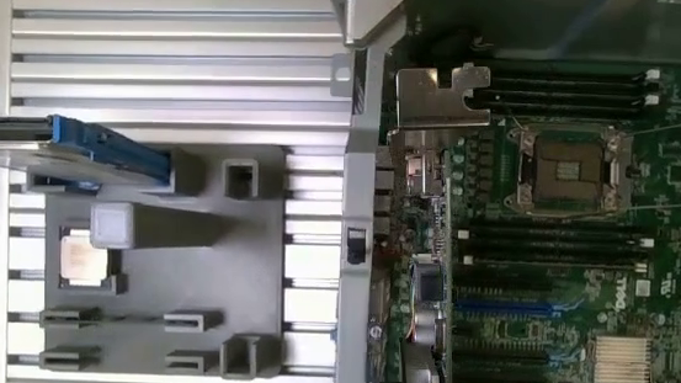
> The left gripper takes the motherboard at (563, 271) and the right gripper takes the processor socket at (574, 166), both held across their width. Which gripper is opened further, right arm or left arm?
left arm
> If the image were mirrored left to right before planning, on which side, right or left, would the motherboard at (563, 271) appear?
left
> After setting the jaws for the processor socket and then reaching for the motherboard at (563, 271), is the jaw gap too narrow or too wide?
too narrow
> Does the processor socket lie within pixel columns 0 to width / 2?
no
